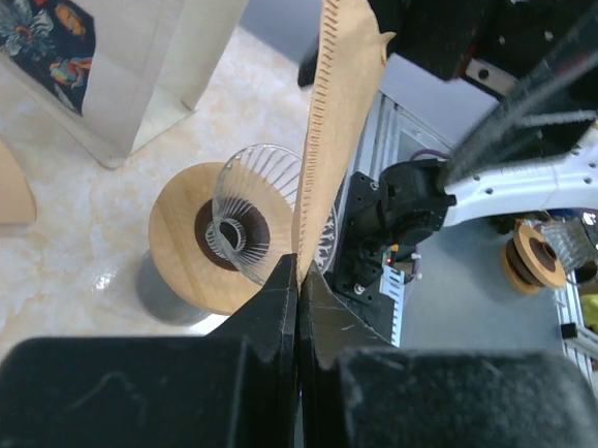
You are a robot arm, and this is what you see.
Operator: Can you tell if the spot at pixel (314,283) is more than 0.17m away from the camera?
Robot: no
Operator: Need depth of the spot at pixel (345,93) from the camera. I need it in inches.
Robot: 4.7in
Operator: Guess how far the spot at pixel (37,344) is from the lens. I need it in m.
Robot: 0.035m
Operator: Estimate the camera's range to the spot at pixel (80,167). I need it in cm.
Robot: 40.4cm
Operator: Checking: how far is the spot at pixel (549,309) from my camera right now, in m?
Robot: 0.753m
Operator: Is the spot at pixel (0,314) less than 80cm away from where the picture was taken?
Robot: yes
